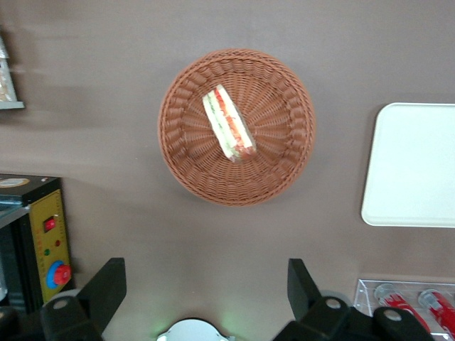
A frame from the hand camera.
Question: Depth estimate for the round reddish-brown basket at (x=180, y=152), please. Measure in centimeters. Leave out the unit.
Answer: 55.8

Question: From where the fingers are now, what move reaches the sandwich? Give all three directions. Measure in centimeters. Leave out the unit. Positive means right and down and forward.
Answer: [+1.4, -8.5, +32.3]

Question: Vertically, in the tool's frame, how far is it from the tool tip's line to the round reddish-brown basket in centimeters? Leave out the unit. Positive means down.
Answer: -3.0

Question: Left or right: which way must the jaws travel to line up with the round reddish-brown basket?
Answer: left

